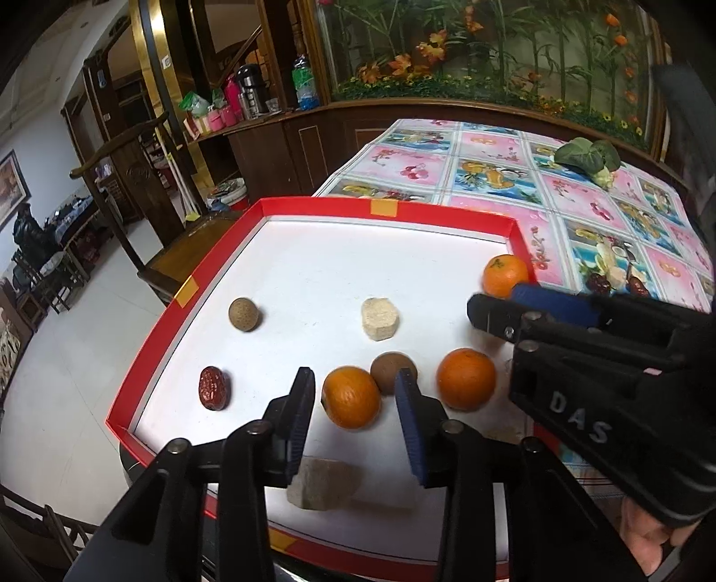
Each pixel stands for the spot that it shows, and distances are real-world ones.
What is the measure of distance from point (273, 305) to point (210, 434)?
10.5 centimetres

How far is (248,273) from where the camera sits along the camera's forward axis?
231 millimetres

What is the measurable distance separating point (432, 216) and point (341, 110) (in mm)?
1276

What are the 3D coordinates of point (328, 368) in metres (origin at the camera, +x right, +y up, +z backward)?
(-0.016, -0.040, -0.165)

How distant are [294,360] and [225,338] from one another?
6.0 cm

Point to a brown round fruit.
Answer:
[393, 372]

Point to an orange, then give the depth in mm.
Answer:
(351,396), 121 mm

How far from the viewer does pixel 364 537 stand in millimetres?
100

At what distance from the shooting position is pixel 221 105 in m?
1.361

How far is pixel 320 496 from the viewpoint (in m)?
0.099

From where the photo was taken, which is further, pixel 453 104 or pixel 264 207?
pixel 453 104

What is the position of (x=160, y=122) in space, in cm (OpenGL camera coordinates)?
(-74.2, 68.9, -68.1)

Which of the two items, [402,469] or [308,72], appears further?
[308,72]

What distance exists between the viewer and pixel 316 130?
1232mm

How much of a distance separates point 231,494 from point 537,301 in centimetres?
15.7

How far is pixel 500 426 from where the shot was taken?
12.9cm

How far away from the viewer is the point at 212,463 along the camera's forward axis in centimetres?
6.4

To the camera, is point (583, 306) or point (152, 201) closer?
point (583, 306)

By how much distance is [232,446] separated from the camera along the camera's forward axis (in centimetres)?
6.5

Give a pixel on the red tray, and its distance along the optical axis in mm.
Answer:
[165,327], 175 mm
